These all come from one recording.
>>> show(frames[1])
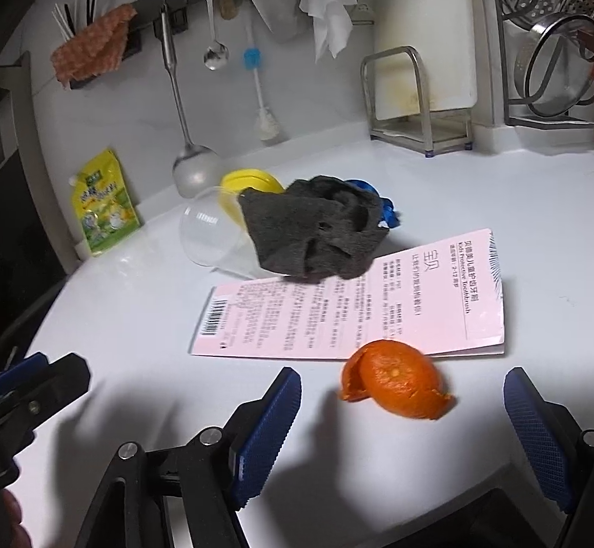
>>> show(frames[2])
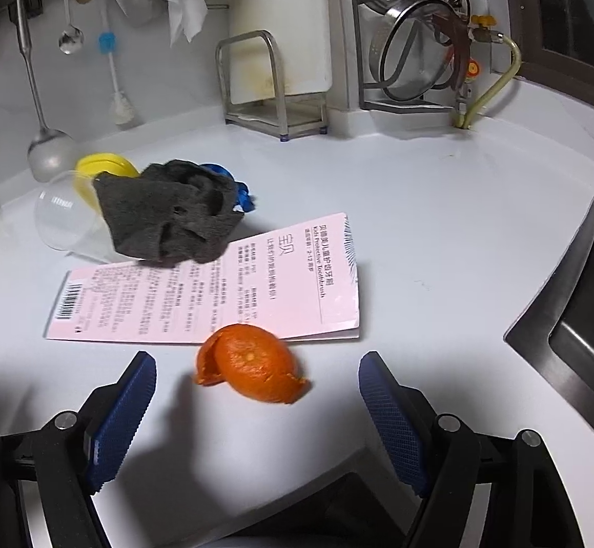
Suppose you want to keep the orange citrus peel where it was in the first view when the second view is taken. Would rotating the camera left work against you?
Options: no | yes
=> no
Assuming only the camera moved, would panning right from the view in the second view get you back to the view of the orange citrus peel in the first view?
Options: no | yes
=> no
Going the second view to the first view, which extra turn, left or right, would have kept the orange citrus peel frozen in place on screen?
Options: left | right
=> right
